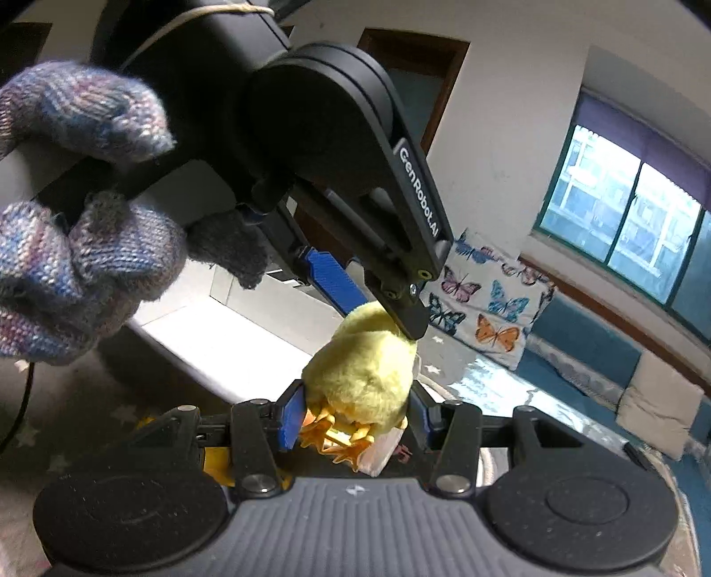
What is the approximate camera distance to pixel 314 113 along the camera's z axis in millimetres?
73

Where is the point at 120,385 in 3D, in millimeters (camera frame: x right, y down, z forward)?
(-205, 70, 231)

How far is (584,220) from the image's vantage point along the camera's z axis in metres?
2.032

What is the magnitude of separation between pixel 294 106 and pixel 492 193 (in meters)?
2.041

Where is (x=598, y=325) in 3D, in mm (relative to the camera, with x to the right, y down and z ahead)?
(1361, 105, 1473)

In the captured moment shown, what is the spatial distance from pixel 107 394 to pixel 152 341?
85 mm

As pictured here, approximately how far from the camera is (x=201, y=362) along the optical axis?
297 mm

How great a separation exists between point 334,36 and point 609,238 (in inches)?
105.77

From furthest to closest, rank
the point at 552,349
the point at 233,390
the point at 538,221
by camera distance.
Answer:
the point at 538,221, the point at 552,349, the point at 233,390

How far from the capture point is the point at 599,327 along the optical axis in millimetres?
1469

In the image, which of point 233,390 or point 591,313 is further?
point 591,313

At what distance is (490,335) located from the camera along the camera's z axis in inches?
58.28

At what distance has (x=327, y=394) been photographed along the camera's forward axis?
12.9cm

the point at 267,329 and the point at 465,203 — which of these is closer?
the point at 267,329

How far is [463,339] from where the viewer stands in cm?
150.0

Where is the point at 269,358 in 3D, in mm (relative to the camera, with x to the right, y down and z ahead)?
(-92, 56, 348)

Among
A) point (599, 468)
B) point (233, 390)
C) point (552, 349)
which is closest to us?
point (599, 468)

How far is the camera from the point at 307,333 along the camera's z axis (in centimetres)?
37.9

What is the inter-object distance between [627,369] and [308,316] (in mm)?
1919

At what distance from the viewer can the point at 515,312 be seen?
1.488m

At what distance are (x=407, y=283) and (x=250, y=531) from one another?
0.384 feet

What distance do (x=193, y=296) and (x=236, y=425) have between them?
0.353 meters

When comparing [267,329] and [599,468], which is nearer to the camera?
[599,468]
